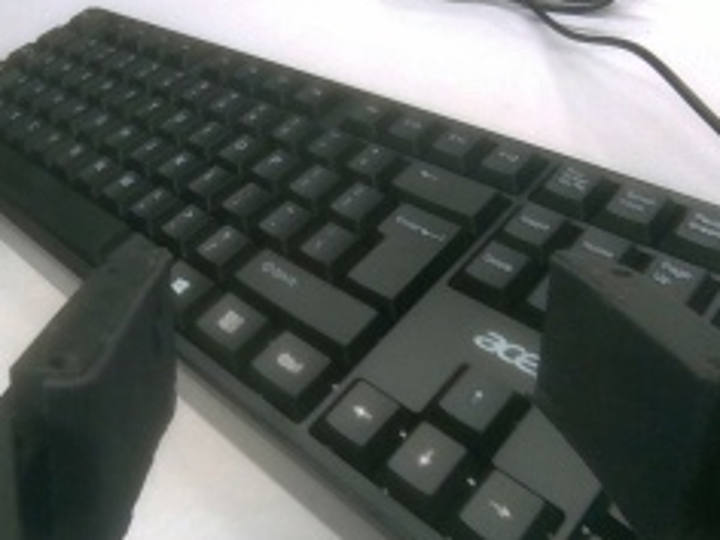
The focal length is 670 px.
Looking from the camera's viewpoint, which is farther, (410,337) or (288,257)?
(288,257)

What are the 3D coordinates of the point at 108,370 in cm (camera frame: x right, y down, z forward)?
(-2.7, 1.1, 6.9)

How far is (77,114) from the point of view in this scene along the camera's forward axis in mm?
280

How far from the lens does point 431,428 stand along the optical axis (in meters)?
0.156

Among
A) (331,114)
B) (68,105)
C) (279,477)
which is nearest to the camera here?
(279,477)

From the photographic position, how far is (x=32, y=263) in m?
0.243

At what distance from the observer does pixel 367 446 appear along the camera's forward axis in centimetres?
15.5

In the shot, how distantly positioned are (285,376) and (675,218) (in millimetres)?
116

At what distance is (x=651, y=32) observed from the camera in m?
0.299

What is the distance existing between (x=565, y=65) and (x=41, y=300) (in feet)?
0.764

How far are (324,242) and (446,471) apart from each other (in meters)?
0.080

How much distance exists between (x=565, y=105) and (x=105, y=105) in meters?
0.196

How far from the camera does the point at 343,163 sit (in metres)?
0.230

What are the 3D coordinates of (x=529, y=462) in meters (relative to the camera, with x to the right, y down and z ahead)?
(0.036, 0.042, 0.149)

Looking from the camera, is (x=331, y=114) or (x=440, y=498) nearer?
(x=440, y=498)

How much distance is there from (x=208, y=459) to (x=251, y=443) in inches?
0.48

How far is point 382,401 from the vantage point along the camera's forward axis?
6.38 inches

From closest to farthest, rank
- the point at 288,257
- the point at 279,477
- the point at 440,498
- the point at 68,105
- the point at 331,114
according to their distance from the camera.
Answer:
the point at 440,498 → the point at 279,477 → the point at 288,257 → the point at 331,114 → the point at 68,105

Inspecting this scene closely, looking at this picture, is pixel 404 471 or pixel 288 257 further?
pixel 288 257

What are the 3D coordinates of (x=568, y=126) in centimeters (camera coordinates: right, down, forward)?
(7.9, -5.5, 26.0)

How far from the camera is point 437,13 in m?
0.342

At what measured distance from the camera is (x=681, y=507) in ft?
0.239

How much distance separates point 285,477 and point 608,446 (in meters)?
0.105
